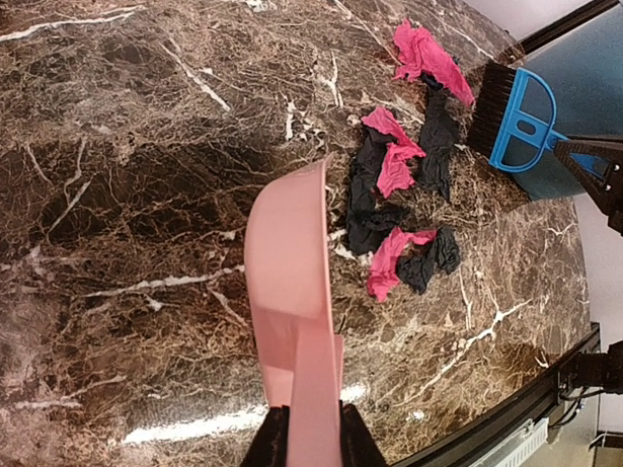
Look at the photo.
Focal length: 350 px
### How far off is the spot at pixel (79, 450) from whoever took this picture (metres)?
0.159m

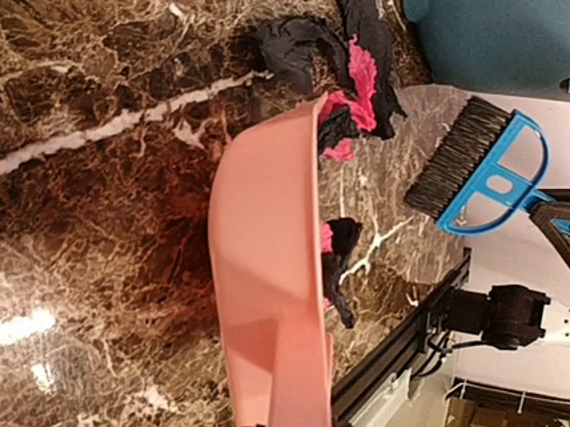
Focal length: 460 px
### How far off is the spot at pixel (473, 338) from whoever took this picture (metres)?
0.606m

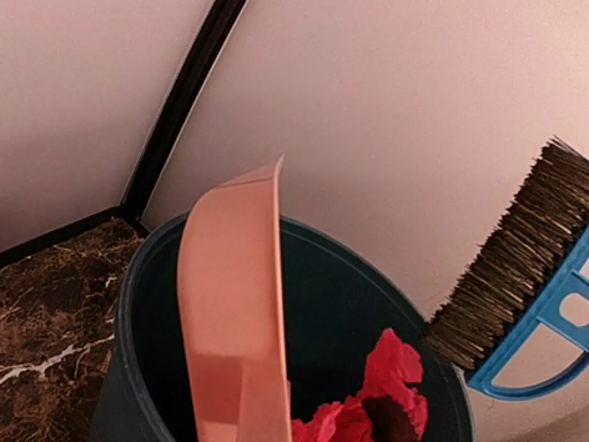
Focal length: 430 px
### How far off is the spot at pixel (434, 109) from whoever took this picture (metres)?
0.507m

